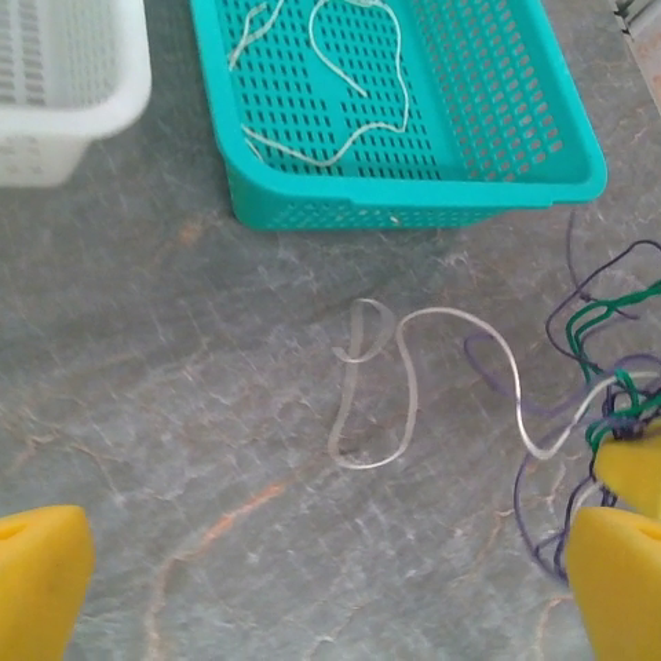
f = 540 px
Which half, top or bottom, does the teal basket at pixel (497, 141) occupy after the frame is given a three-quarter turn anticlockwise?
bottom
Compared with the right side of the image, does the left side show less or more of the teal basket at pixel (497, 141)?
less
